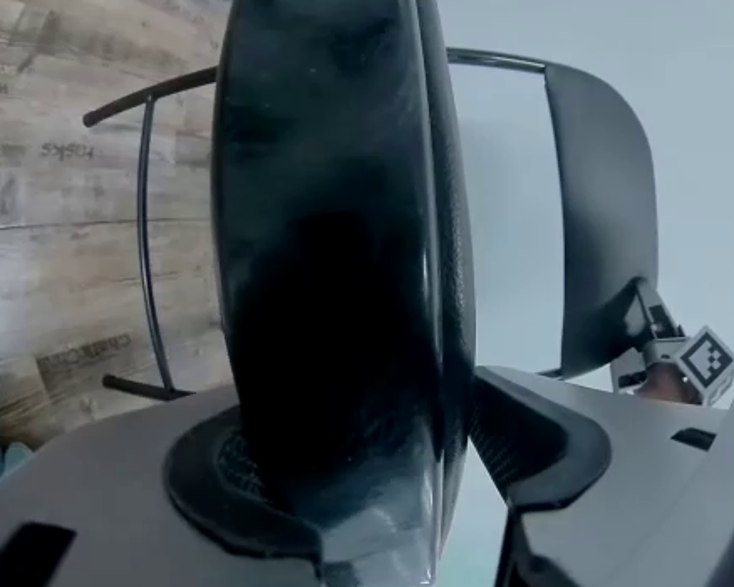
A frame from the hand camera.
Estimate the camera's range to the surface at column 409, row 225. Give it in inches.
2.6 inches.

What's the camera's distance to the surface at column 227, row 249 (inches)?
2.6 inches.

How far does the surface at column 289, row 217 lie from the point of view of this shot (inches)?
2.5 inches.

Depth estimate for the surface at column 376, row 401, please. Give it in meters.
0.077 meters.

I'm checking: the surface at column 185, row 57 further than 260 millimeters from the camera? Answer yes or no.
Yes.

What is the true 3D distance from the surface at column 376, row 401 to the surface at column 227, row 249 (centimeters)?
6.2 centimeters.

